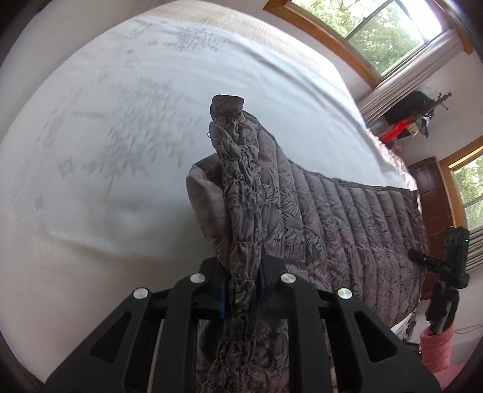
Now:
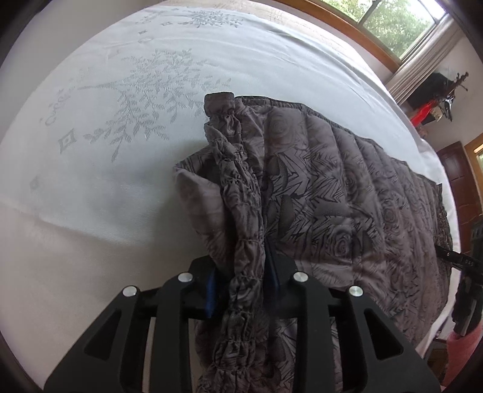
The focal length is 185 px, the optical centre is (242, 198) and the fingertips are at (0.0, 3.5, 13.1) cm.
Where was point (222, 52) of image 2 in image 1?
[198, 85]
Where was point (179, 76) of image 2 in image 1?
[158, 114]
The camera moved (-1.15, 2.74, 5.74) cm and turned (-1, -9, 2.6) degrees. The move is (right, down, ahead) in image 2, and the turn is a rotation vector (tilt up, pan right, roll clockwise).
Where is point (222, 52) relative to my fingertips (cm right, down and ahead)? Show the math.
Same point in image 1: (198, 85)
Lens distortion: too large to triangulate
Depth ≈ 21.2 cm
Right of the camera ≈ -3.0 cm
Down from the camera ≈ -21.9 cm
Offset = (right, down, depth) - fingertips = (-3.0, -21.9, 21.2) - (0.0, 3.5, 13.1) = (-3.0, -25.4, 8.1) cm
Would the fingertips close on that exact spot? no
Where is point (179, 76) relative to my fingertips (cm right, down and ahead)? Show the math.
Same point in image 1: (158, 114)
Lens distortion: too large to triangulate
Depth ≈ 17.0 cm
Right of the camera ≈ -7.3 cm
Down from the camera ≈ -14.1 cm
Offset = (right, down, depth) - fingertips = (-7.3, -14.1, 17.0) - (0.0, 3.5, 13.1) = (-7.3, -17.6, 3.9) cm
Would the fingertips close on that exact spot? no
